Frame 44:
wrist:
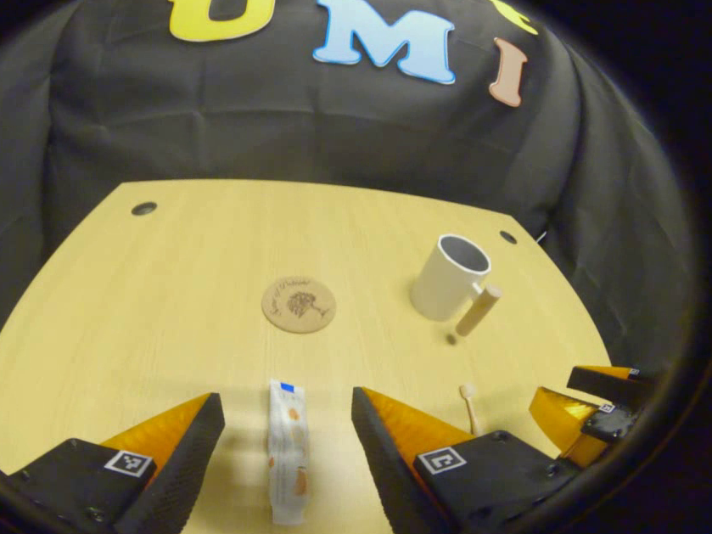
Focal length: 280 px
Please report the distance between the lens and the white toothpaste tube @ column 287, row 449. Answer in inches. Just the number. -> 7.1
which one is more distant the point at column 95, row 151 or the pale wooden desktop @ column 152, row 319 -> point at column 95, row 151
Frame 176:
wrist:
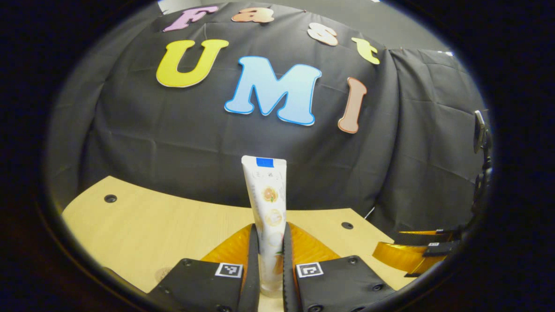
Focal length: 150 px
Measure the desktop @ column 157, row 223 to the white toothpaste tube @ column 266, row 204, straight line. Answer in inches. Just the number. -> 15.6
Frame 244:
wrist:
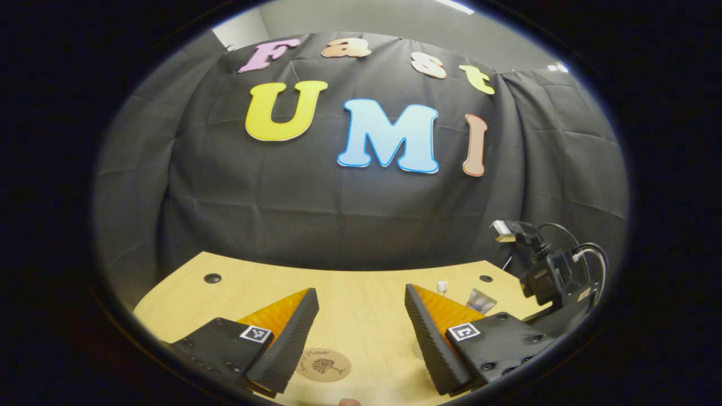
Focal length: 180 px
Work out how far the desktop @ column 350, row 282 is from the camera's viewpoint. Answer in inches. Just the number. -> 18.7
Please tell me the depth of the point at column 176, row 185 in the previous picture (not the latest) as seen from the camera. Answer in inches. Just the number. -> 20.8
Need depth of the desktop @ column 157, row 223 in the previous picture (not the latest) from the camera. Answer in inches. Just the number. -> 10.7
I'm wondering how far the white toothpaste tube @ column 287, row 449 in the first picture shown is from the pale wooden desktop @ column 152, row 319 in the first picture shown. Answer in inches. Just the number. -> 9.1
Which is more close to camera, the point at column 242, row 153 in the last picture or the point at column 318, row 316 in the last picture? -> point at column 318, row 316 in the last picture
